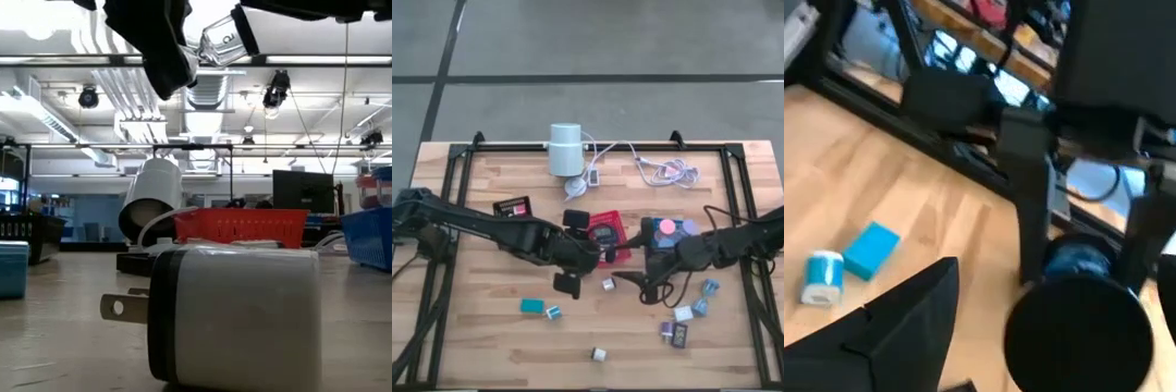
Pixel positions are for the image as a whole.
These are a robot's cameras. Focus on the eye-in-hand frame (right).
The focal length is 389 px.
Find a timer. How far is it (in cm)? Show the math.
Location: (1081, 344)
Edges: (1006, 362), (1137, 297)
Span in pixels = √((1137 - 1006)² + (362 - 297)²) = 146 px
True span ≈ 4.5 cm
Distance = focal length · true span / span in pixels = 389 · 4.5 / 146 = 12.0 cm
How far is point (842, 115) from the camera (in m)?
0.54
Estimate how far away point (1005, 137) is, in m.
0.17
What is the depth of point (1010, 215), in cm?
58.8
